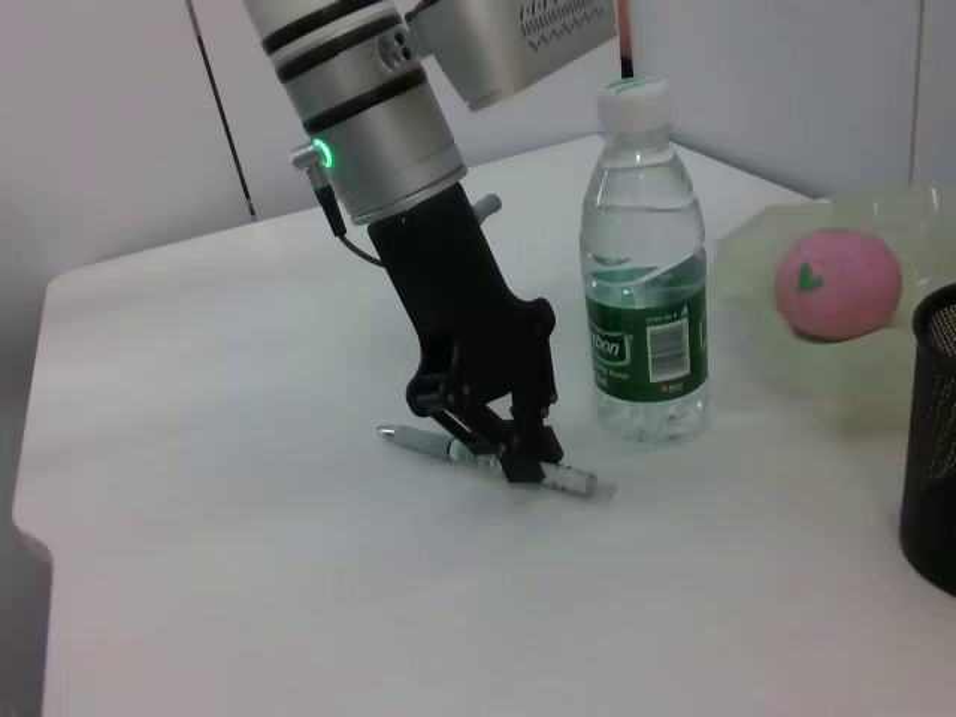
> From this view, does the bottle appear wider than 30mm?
Yes
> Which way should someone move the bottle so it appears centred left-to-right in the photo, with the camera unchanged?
left
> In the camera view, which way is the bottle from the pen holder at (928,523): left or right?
left
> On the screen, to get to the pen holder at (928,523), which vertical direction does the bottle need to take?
down
